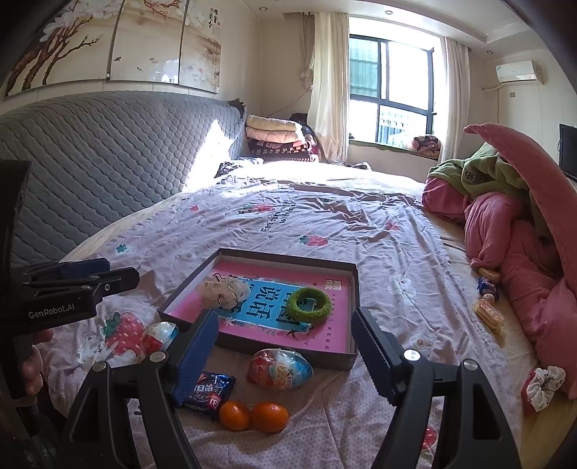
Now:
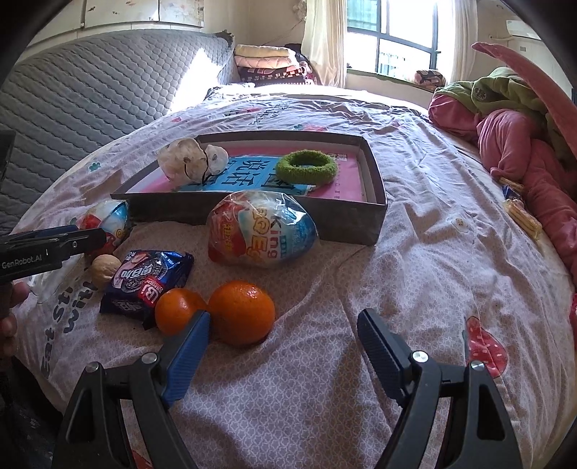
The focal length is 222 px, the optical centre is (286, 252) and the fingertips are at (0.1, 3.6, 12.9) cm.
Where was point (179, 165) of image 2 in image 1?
[213, 298]
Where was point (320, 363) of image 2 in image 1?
[310, 440]
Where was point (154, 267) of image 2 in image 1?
[214, 387]
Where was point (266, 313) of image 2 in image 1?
[284, 418]
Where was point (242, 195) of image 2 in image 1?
[270, 353]
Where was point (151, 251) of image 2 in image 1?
[207, 373]
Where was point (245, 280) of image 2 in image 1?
[271, 399]
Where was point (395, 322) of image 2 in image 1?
[352, 421]
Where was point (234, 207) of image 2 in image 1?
[267, 362]
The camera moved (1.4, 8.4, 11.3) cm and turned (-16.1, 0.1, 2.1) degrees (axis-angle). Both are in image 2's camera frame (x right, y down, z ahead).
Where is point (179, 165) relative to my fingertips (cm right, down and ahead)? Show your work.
In image 1: (213, 298)
Lens distortion: too large to triangulate
Depth ~ 22.6 cm
Right of the camera ~ -12.7 cm
Down from the camera ~ -10.4 cm
From the fingertips = (right, down, depth) - fingertips = (-12.7, -10.4, 22.6) - (0.1, 3.6, 12.9) = (-12.8, -14.0, 9.7) cm
Between the fingers? no
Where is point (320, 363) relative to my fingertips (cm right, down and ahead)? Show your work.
In image 1: (310, 440)
Lens distortion: too large to triangulate
Depth ~ 11.2 cm
Right of the camera ~ 1.9 cm
Down from the camera ~ 6.2 cm
From the fingertips = (right, down, depth) - fingertips = (1.9, 6.2, 11.2) - (0.1, 3.6, 12.9) = (1.8, 2.6, -1.7) cm
Between the fingers? no
